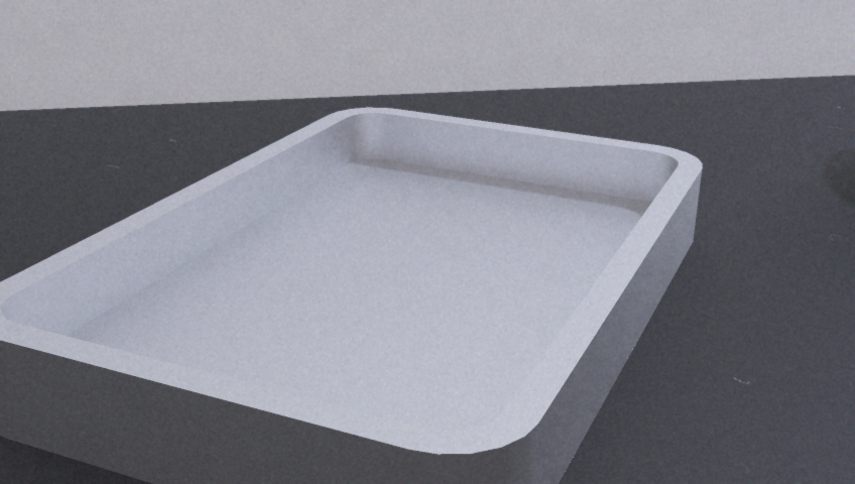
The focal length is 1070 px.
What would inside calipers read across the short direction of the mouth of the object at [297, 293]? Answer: 4.4 inches
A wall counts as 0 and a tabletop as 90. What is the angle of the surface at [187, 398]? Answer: 0°
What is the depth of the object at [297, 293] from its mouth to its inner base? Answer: 0.7 inches
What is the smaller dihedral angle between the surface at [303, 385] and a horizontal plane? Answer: 0°
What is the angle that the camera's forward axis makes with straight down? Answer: 67°
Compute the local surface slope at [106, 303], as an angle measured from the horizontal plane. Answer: 89°
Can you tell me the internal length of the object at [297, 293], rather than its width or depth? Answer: 6.9 inches
